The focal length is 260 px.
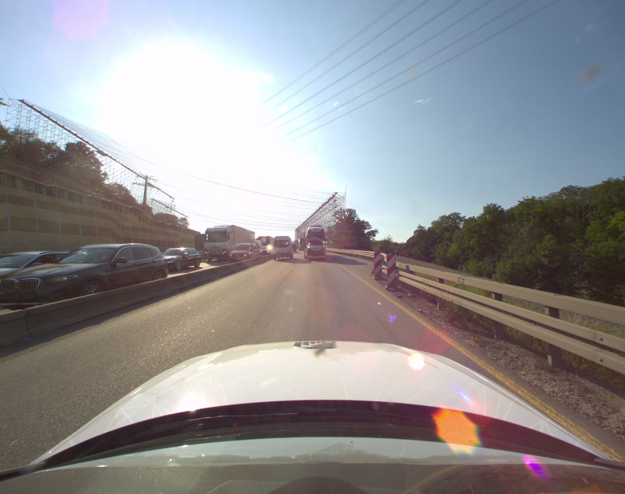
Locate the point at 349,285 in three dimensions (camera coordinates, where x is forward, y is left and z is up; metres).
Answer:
(9.85, -1.40, -1.43)

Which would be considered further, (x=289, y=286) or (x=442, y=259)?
(x=442, y=259)

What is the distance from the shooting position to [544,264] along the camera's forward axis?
151 ft

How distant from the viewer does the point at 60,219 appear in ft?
179

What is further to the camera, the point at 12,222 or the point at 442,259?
the point at 442,259

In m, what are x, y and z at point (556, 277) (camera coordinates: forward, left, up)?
(45.25, -42.47, -5.24)

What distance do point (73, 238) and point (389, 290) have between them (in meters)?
73.7

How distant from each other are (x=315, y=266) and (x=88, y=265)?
45.7 feet

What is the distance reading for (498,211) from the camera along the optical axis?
71313 millimetres

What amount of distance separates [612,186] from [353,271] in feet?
361

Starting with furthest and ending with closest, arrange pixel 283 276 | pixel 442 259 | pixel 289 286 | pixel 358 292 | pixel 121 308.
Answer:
pixel 442 259 → pixel 283 276 → pixel 289 286 → pixel 358 292 → pixel 121 308

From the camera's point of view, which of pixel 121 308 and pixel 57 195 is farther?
pixel 57 195

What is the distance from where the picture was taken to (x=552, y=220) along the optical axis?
2332 inches

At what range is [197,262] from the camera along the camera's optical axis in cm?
1937

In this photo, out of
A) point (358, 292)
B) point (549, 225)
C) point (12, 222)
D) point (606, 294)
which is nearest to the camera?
point (358, 292)

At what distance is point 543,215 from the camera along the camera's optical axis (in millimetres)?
60427

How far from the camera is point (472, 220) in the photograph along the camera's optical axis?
7360 centimetres

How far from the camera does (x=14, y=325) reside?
4270 millimetres

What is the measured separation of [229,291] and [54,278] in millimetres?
4325

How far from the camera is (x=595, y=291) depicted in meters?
41.9

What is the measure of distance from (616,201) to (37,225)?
145448 mm

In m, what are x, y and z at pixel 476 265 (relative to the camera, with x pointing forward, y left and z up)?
(62.66, -39.70, -4.35)

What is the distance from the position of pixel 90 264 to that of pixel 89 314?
2.49m
